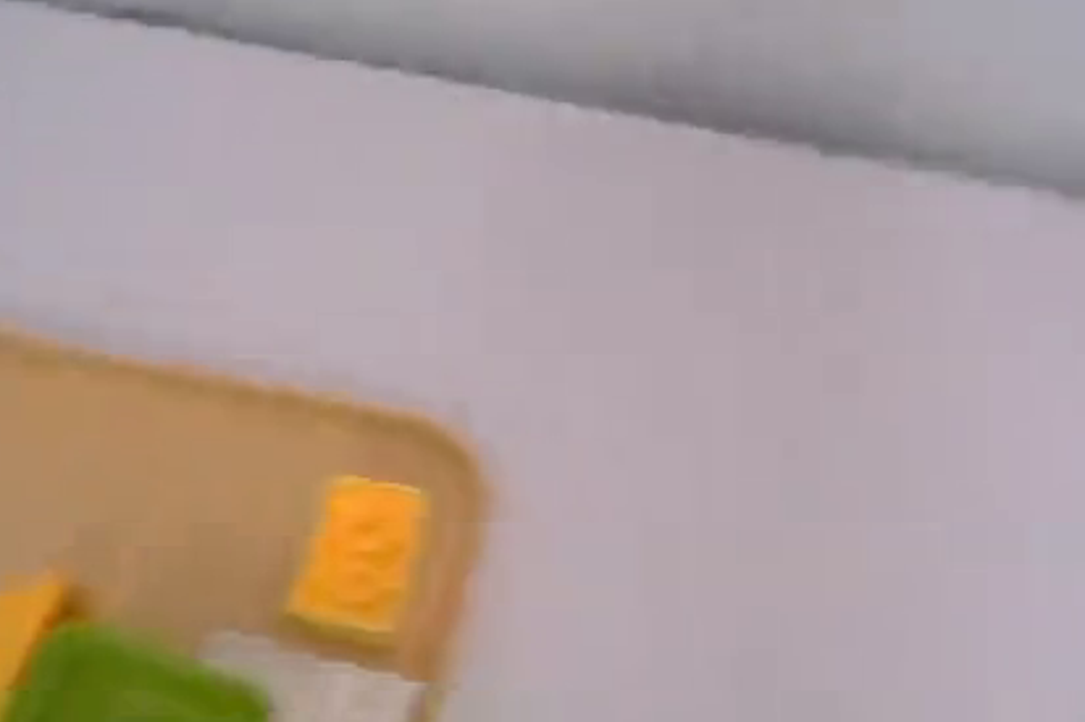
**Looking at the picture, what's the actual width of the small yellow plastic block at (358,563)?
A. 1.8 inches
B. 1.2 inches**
B

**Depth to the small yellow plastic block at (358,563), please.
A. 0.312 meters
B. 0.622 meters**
A

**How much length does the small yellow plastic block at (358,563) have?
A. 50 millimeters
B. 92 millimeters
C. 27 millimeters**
A

